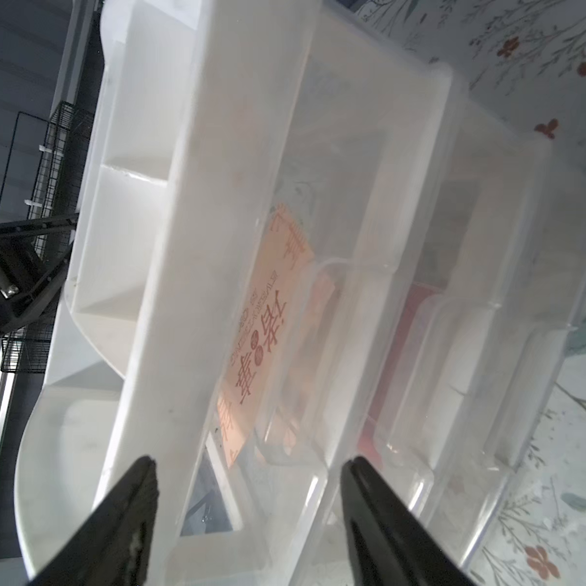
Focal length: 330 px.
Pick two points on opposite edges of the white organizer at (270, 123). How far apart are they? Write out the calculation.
Actual size ≈ 29.7 cm
Opposite edges: (71, 267), (559, 360)
Size in the image = √((559 - 71)² + (360 - 267)²) = 497 px
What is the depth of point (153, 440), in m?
0.10
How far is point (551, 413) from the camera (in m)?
0.18
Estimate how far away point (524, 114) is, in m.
0.23
